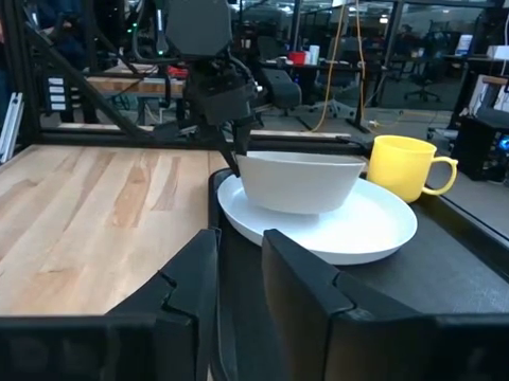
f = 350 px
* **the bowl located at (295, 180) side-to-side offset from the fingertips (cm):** right 7.7
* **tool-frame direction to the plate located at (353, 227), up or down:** down
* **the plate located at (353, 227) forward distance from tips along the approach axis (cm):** 30.5
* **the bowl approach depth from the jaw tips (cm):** 26.2
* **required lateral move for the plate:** right
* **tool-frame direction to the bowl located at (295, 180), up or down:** down
